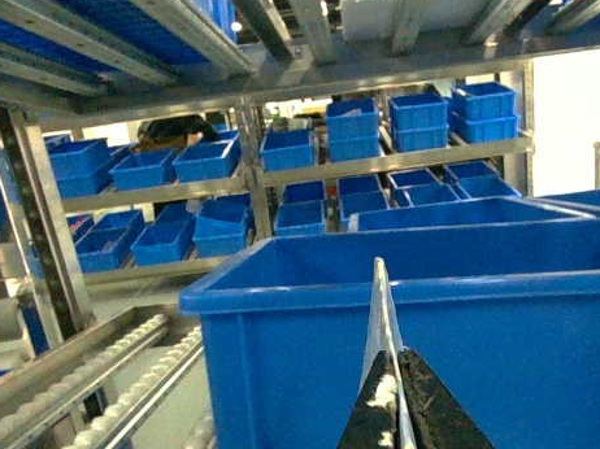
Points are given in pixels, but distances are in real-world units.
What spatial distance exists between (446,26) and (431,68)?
94 millimetres

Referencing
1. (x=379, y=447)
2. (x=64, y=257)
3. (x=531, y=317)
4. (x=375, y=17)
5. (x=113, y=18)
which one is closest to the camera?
(x=379, y=447)

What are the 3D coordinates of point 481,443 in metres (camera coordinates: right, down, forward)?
(0.025, 0.030, 0.068)

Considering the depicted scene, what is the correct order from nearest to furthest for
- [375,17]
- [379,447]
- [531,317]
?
1. [379,447]
2. [531,317]
3. [375,17]

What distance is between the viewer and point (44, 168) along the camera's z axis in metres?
1.06

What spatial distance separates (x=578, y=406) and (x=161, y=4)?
61.3cm

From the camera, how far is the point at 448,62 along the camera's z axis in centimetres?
98.6

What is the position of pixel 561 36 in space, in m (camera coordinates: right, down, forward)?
(0.500, -0.360, 0.974)

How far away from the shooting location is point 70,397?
0.84 m

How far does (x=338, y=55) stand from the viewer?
1.01 meters

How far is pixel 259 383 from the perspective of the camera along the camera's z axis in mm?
392

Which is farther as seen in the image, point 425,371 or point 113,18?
point 113,18

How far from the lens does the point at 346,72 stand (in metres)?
1.02

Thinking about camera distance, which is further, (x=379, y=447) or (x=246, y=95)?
(x=246, y=95)

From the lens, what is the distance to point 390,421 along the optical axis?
7.3cm

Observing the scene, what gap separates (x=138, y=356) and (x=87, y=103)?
0.51 m

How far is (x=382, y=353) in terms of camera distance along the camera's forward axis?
0.09m

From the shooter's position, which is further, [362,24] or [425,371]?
[362,24]

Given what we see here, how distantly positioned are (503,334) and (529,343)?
0.02 meters

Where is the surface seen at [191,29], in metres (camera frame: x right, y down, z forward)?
(-0.147, -0.269, 0.752)

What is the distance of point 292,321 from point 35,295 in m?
0.85

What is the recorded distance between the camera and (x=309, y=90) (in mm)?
1091

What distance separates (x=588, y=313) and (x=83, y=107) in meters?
1.01
